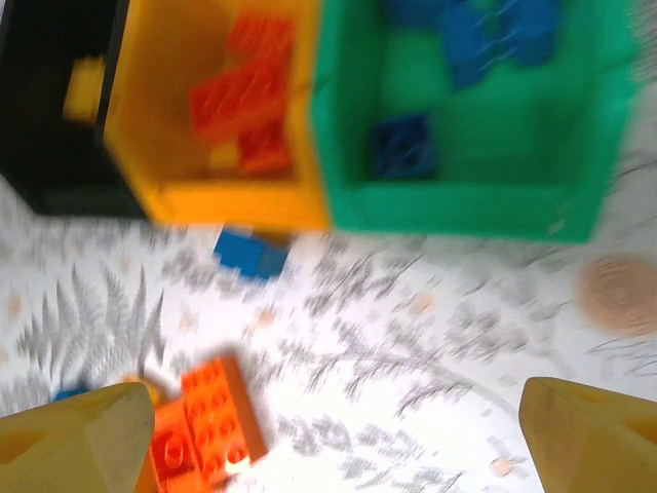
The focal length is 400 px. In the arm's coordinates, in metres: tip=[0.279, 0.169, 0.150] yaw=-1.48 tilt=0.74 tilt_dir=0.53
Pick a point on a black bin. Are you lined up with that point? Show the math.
Black bin: pixel (51, 154)
Where the gripper would land if lowered straight down: (425, 360)
Gap right in the picture ≈ -0.262 m
Gap up in the picture ≈ 0.151 m
Picture right, in the arm's axes = (cos(yaw), sin(yaw)) = (cos(-1.48), sin(-1.48)) = (0.091, -0.996)
Picture up, in the arm's axes = (-sin(yaw), cos(yaw)) = (0.996, 0.091)
Move = gap right × picture right + gap up × picture up = -0.262 × (0.091, -0.996) + 0.151 × (0.996, 0.091) = (0.127, 0.275) m
Target = tip + move = (0.279, 0.169) + (0.127, 0.275) = (0.406, 0.444) m
Length of the move = √(0.127² + 0.275²) = 0.303 m
Lined up (within 0.02 m)? 0.303 ≥ 0.02, so no
